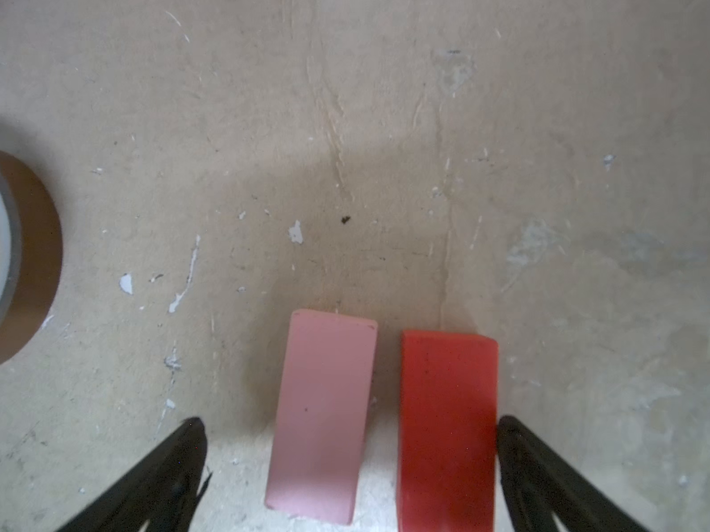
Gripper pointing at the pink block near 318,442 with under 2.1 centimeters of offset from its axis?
Yes
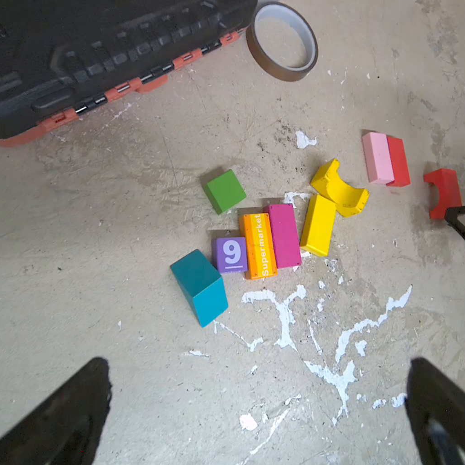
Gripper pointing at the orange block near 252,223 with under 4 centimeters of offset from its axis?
No
